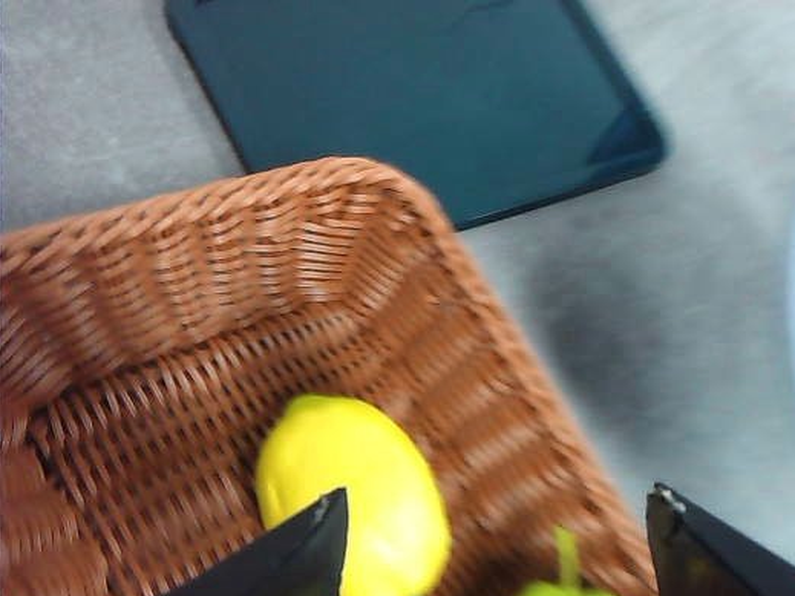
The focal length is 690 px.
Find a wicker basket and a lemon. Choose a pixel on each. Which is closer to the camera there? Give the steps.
Wicker basket: pixel (167, 320), depth ≈ 26.6 cm
Lemon: pixel (330, 443), depth ≈ 23.2 cm
Depths: 23.2 < 26.6
Closer to the camera: lemon
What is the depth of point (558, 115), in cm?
42.7
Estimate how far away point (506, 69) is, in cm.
42.4
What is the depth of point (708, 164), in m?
0.479
